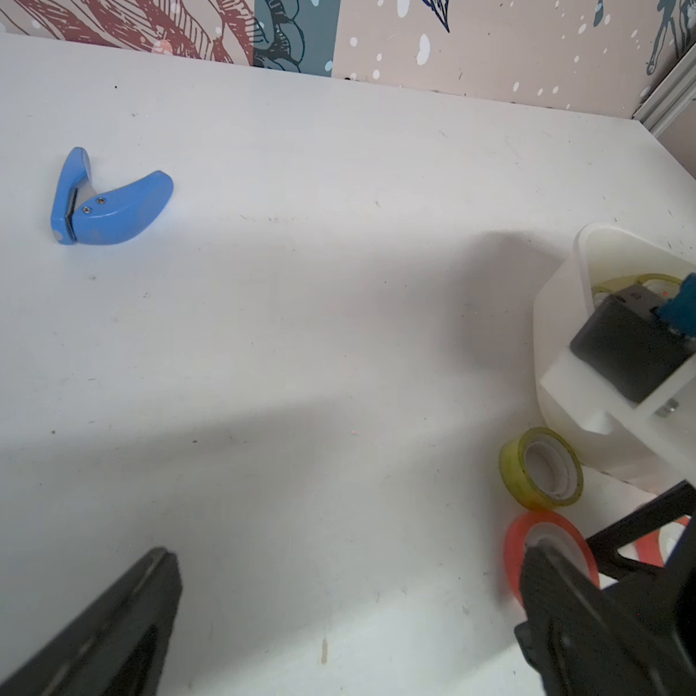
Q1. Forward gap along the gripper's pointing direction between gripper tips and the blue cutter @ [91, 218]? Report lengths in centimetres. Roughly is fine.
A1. 15

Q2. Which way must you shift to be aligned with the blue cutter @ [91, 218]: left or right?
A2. left

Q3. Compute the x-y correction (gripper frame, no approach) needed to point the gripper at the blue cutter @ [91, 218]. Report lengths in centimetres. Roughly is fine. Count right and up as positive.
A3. -14, 5

